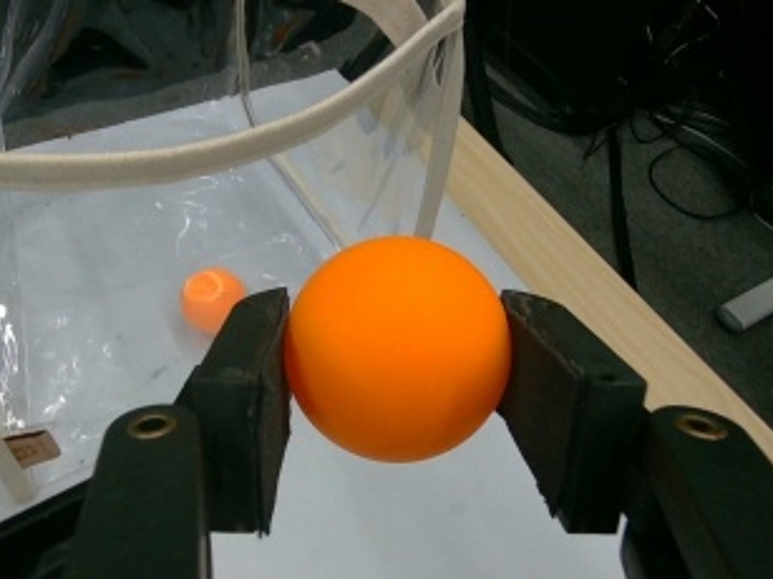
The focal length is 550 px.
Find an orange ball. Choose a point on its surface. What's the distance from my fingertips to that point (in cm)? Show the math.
Where the fingertips would meet: pixel (392, 333), depth ≈ 11.2 cm
Orange ball: pixel (215, 290), depth ≈ 32.2 cm
Ahead = object depth − fingertip depth = 32.2 − 11.2 = 21.0 cm
Right of the fingertips ≈ -8.7 cm
Down from the fingertips ≈ -1.3 cm
Straight-line distance = √(ahead² + right² + down²) = √(21.0² + (-8.7)² + (-1.3)²) = 22.8 cm
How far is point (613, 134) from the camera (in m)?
1.54
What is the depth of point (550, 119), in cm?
153.4
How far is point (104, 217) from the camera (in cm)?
39.0
